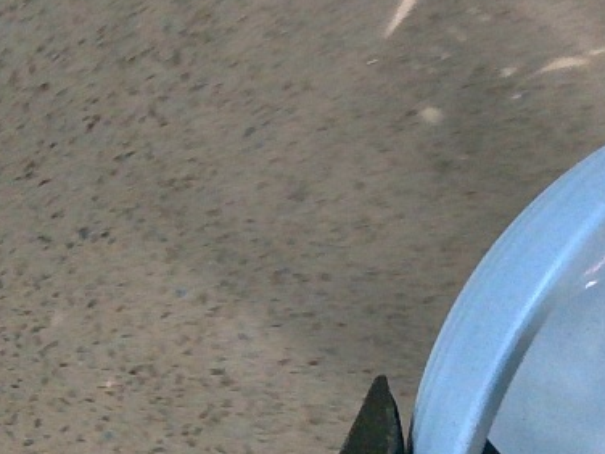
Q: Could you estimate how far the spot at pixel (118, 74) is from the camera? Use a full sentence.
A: From where the picture was taken, the spot at pixel (118, 74) is about 19.7 cm away.
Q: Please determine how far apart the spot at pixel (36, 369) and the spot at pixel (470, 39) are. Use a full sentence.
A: From the spot at pixel (36, 369) to the spot at pixel (470, 39) it is 18.2 cm.
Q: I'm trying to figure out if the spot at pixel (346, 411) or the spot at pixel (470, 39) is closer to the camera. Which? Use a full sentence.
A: Of the spot at pixel (470, 39) and the spot at pixel (346, 411), the one nearer the lens is the spot at pixel (346, 411).
